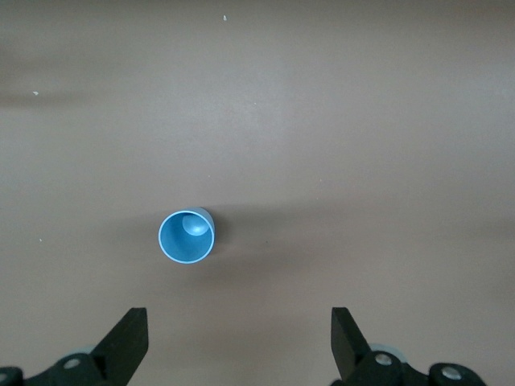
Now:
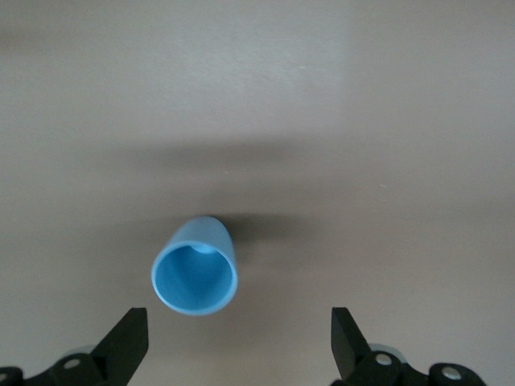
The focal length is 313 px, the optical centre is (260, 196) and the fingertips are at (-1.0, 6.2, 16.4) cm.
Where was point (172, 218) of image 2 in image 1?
[168, 210]
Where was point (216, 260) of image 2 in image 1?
[204, 238]
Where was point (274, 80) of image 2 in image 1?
[238, 113]
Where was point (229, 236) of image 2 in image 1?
[213, 223]
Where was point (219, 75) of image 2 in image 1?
[201, 111]
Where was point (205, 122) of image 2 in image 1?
[193, 142]
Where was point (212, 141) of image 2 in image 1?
[198, 155]
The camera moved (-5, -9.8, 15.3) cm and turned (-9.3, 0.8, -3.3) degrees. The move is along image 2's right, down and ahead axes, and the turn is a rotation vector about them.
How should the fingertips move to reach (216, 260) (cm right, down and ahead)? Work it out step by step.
Same point in image 1: (204, 238)
Lens distortion: small
With the camera's turn undone = (204, 238) rotated by (9.3, -0.8, 3.3) degrees = (199, 184)
Shift in y = 184 - 260 = -76 px
Pixels from centre = 184 - 196 = -12 px
Depth = (focal length * move down - pixels from centre * move ahead) / shift = (313 * (-9.8) - (-12) * 15.3) / (-76) = (-3067.4 - (-183.6)) / (-76) = -2883.8 / (-76) = 37.9 cm
Right of the camera = (x - centre x) * depth / focal length = (216 - 260) * 37.9 / 313 = -5.3 cm
Down from the camera = (y - centre y) * depth / focal length = (260 - 196) * 37.9 / 313 = 7.7 cm
From the fingertips = (right, down, depth) - fingertips = (-5.3, 7.7, 37.9) - (-1.0, 6.2, 16.4) = (-4.3, 1.5, 21.5) cm
Between the fingers? no
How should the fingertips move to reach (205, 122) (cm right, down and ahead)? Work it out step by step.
Same point in image 1: (193, 142)
Lens distortion: small
With the camera's turn undone = (193, 142) rotated by (9.3, -0.8, 3.3) degrees = (190, 83)
Shift in y = 83 - 122 = -39 px
Pixels from centre = 83 - 196 = -113 px
Depth = (focal length * move down - pixels from centre * move ahead) / shift = (313 * (-9.8) - (-113) * 15.3) / (-39) = (-3067.4 - (-1728.9)) / (-39) = -1338.5 / (-39) = 34.3 cm
Right of the camera = (x - centre x) * depth / focal length = (205 - 260) * 34.3 / 313 = -6.0 cm
Down from the camera = (y - centre y) * depth / focal length = (122 - 196) * 34.3 / 313 = -8.1 cm
From the fingertips = (right, down, depth) - fingertips = (-6.0, -8.1, 34.3) - (-1.0, 6.2, 16.4) = (-5.0, -14.3, 17.9) cm
Between the fingers? no
